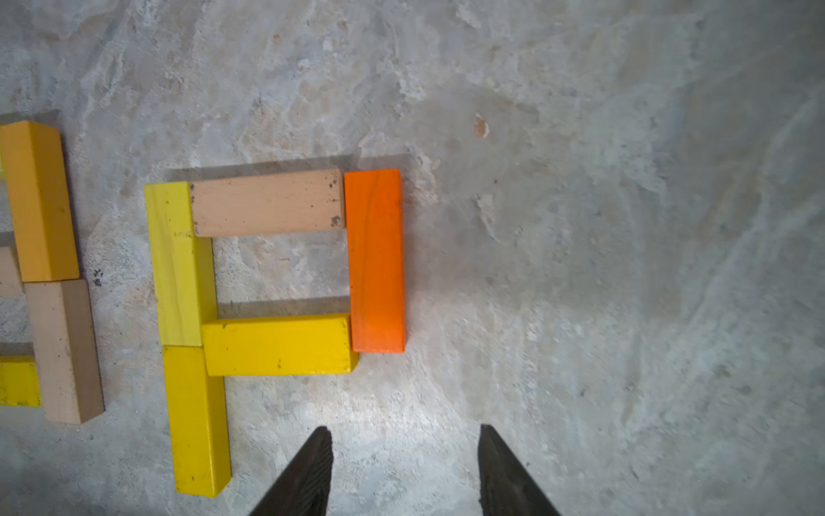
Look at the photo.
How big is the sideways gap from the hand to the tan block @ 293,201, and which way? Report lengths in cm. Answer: 6.0 cm to the left
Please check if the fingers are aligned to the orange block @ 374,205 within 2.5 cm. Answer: No
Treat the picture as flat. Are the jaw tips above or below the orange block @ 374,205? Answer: Below
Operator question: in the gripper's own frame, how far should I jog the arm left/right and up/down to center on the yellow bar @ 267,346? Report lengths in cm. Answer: 7.8 cm to the left and 2.3 cm down
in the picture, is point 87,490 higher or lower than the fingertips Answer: Lower
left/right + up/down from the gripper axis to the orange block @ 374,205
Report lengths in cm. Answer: 1.5 cm to the left and 5.0 cm up
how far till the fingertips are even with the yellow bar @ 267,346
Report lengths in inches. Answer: 2.8 in
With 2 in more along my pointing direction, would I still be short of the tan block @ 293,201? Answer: Yes
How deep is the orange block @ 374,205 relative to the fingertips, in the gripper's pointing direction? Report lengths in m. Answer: 0.087 m
